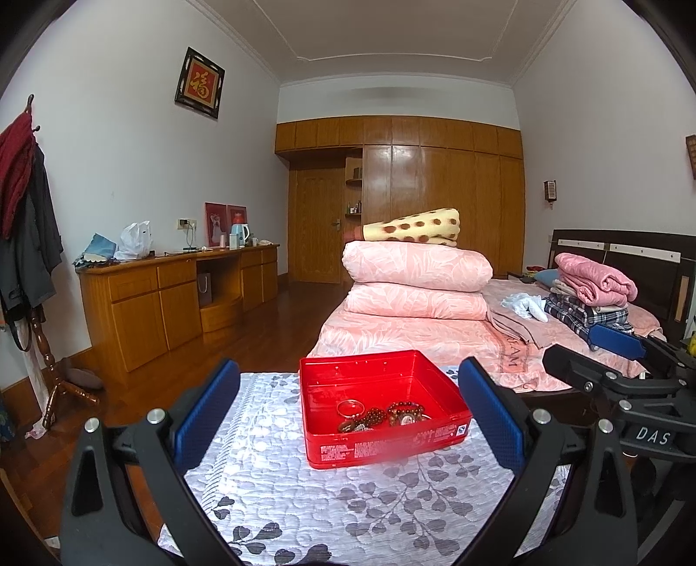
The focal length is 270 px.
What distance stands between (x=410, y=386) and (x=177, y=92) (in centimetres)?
273.7

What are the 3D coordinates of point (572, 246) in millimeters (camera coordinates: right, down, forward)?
(2184, -390, 1939)

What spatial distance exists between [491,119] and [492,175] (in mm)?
915

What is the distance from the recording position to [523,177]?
3007 millimetres

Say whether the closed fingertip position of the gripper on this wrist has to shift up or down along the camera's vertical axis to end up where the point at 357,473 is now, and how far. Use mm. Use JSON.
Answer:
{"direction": "down", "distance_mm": 216}

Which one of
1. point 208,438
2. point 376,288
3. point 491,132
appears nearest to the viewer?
point 208,438

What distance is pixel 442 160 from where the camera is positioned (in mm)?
3212

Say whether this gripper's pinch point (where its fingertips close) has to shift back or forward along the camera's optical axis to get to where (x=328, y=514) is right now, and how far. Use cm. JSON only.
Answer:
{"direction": "forward", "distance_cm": 9.4}

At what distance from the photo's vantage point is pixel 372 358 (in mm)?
535

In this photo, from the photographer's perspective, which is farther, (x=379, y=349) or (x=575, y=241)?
(x=575, y=241)

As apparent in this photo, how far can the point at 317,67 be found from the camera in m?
2.96

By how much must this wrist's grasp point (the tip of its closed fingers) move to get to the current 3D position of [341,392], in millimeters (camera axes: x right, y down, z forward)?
(-17, 175, 373)

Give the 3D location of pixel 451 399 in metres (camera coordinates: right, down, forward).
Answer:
(0.174, 0.194, 0.406)

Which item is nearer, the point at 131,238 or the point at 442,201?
the point at 131,238

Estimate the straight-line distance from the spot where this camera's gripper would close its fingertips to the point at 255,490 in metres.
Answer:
0.28

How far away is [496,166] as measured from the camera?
3071mm

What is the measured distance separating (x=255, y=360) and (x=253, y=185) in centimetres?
247.0

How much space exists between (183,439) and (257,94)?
158.46 inches

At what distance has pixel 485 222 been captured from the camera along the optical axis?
3.26m

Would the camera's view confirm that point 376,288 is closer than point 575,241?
Yes

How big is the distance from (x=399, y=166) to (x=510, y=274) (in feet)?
6.72

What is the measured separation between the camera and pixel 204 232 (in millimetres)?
2343

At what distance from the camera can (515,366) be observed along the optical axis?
2.785 feet

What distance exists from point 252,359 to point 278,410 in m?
1.29

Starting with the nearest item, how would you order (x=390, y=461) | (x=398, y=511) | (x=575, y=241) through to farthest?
(x=398, y=511)
(x=390, y=461)
(x=575, y=241)

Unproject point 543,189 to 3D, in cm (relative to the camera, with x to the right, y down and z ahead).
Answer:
(240.0, -120.7, 253.1)

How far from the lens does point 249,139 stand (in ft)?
9.45
